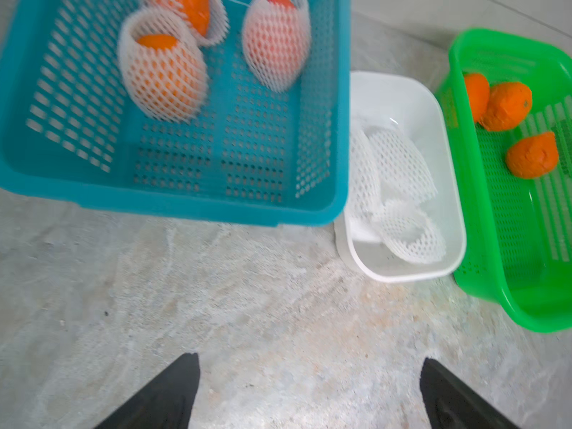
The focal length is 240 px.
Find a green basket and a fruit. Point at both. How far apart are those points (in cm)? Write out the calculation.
Green basket: pixel (552, 258), depth ~ 40.3 cm
Fruit: pixel (533, 154), depth ~ 37.4 cm
Difference in the image plane ~ 16.7 cm
Depth difference = 40.3 - 37.4 = 2.9 cm
Total distance = sqrt(difference in the image plane**2 + depth difference**2) = sqrt(16.7**2 + 2.9**2) = 16.9 cm
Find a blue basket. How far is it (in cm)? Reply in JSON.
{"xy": [255, 164], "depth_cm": 30.0}
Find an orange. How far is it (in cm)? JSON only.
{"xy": [476, 81], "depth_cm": 34.2}
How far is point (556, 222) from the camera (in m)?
0.40
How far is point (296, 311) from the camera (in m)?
0.28
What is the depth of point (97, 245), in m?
0.24
